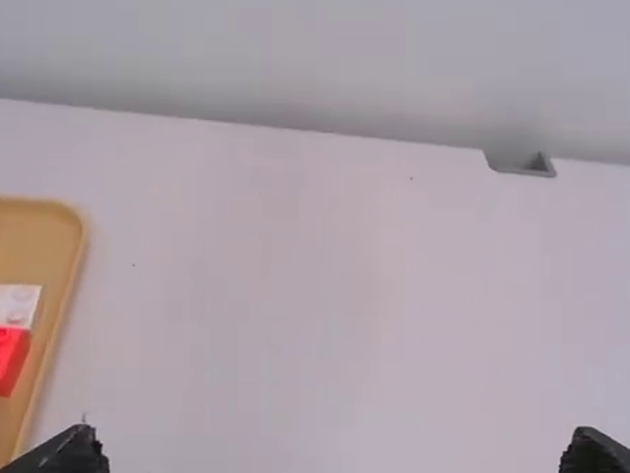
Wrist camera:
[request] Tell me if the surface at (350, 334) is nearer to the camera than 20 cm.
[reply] Nope
